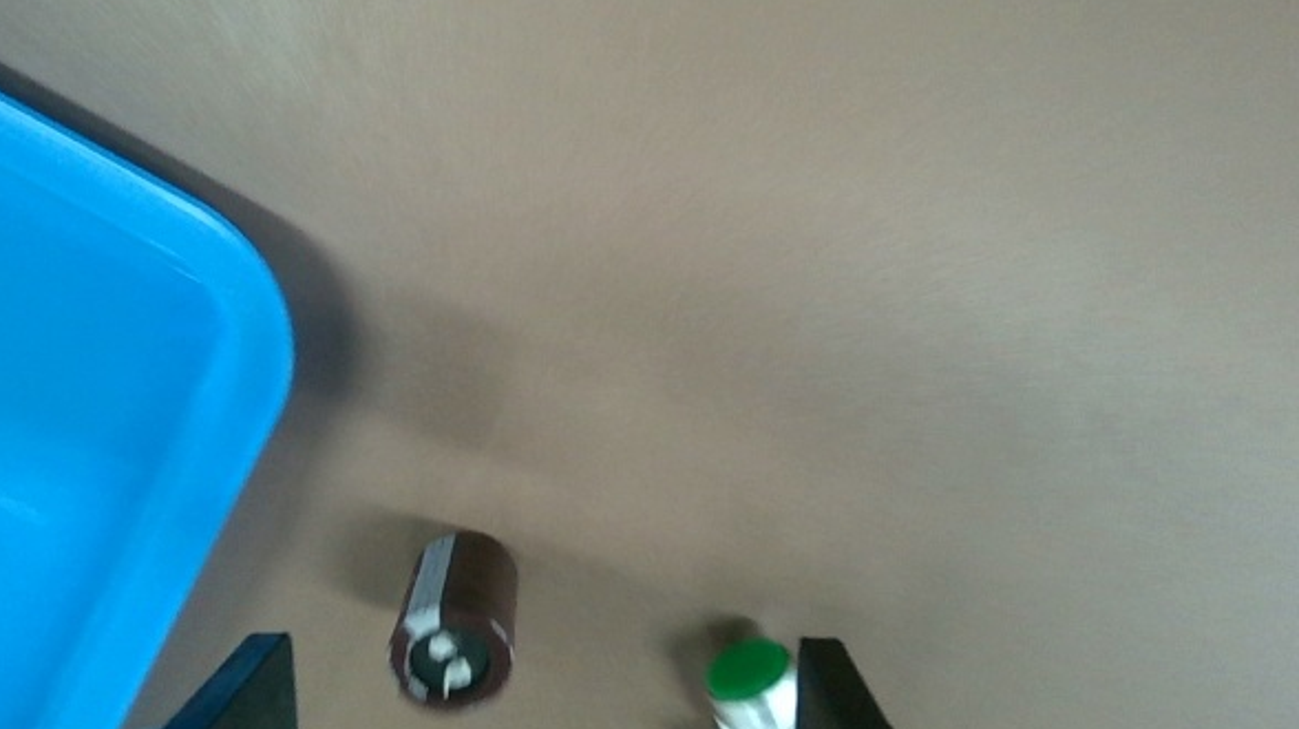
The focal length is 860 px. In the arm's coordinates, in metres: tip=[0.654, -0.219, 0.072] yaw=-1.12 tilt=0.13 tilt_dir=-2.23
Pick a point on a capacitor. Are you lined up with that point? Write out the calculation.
Capacitor: at (451, 641)
Where the gripper would land: (546, 528)
Gap right in the picture ≈ -0.022 m
Gap up in the picture ≈ -0.009 m
Picture right, in the arm's axes = (cos(yaw), sin(yaw)) = (cos(-1.12), sin(-1.12)) = (0.436, -0.900)
Picture up, in the arm's axes = (-sin(yaw), cos(yaw)) = (0.900, 0.436)
Move = gap right × picture right + gap up × picture up = -0.022 × (0.436, -0.900) + (-0.009) × (0.900, 0.436) = (-0.018, 0.016) m
Goal = tip + move = (0.654, -0.219) + (-0.018, 0.016) = (0.636, -0.203) m
Length of the move = √((-0.018)² + 0.016²) = 0.024 m
Lined up (within 0.02 m)? 0.024 ≥ 0.02, so no
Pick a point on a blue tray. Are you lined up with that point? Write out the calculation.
Blue tray: at (89, 336)
Where the gripper would land: (546, 528)
Gap right in the picture ≈ -0.117 m
Gap up in the picture ≈ 0.059 m
Picture right, in the arm's axes = (cos(yaw), sin(yaw)) = (cos(-1.12), sin(-1.12)) = (0.436, -0.900)
Picture up, in the arm's axes = (-sin(yaw), cos(yaw)) = (0.900, 0.436)
Move = gap right × picture right + gap up × picture up = -0.117 × (0.436, -0.900) + 0.059 × (0.900, 0.436) = (0.002, 0.131) m
Goal = tip + move = (0.654, -0.219) + (0.002, 0.131) = (0.656, -0.088) m
Length of the move = √(0.002² + 0.131²) = 0.131 m
Lined up (within 0.02 m)? 0.131 ≥ 0.02, so no
